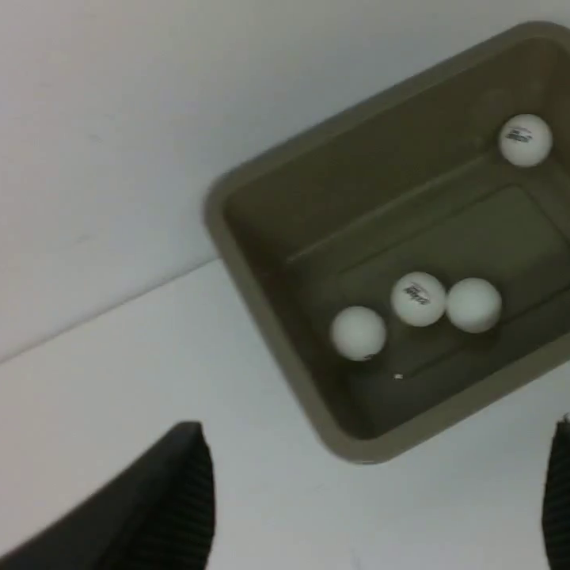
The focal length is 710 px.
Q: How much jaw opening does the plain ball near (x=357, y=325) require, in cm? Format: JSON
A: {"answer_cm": 4.1}
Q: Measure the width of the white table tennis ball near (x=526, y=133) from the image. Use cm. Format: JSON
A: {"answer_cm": 4.2}
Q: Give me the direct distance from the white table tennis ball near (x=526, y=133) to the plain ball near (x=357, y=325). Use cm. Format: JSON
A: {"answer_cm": 20.5}
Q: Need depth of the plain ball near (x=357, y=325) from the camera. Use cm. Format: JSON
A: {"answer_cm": 52.1}
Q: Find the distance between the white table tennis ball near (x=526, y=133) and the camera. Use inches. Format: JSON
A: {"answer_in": 22.2}
